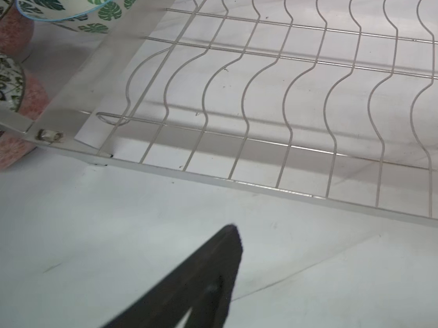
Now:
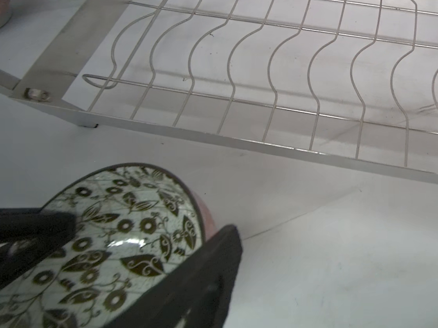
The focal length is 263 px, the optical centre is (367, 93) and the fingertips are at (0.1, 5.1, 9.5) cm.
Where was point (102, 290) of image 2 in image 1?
out of view
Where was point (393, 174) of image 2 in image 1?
[417, 223]
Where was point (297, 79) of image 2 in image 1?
[312, 113]
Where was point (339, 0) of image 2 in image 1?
[354, 32]
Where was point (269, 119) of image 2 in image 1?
[285, 157]
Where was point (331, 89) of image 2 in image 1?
[347, 124]
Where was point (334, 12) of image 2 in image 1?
[349, 44]
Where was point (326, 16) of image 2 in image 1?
[341, 48]
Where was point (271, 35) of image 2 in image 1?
[286, 69]
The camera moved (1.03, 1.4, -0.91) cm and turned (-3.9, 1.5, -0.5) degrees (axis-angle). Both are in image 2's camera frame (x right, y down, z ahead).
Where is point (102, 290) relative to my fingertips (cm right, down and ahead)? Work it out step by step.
In image 1: out of view, so can't triangulate
Depth by eye ≈ 15.1 cm
Right of the camera ≈ -15.2 cm
Down from the camera ≈ 10.6 cm
From the fingertips = (right, down, depth) - fingertips = (-15.2, 10.6, 15.1) - (0.1, 5.1, 9.5) = (-15.3, 5.5, 5.6) cm
Would closing now pinch that exact spot? no
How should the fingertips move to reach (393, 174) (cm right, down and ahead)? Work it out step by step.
In image 1: (417, 223)
Lens distortion: small, but non-square pixels can throw off triangulation
Depth by eye ≈ 23.2 cm
Right of the camera ≈ 2.3 cm
Down from the camera ≈ 6.7 cm
From the fingertips = (right, down, depth) - fingertips = (2.3, 6.7, 23.2) - (0.1, 5.1, 9.5) = (2.2, 1.6, 13.7) cm
Would closing now pinch that exact spot? no
